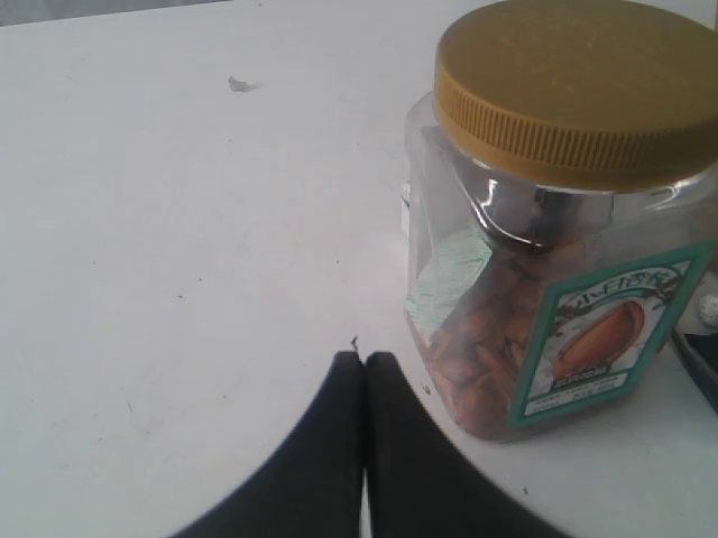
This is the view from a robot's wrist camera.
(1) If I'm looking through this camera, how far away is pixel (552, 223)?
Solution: 16.2 centimeters.
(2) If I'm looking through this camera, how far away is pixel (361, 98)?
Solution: 47.0 centimeters.
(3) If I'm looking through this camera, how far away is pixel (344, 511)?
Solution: 6.4 centimeters.
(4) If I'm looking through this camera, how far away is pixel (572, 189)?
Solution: 14.8 centimeters.
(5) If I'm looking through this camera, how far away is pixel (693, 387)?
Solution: 26.2 centimeters.
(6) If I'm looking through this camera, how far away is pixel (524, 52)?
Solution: 16.4 centimeters.
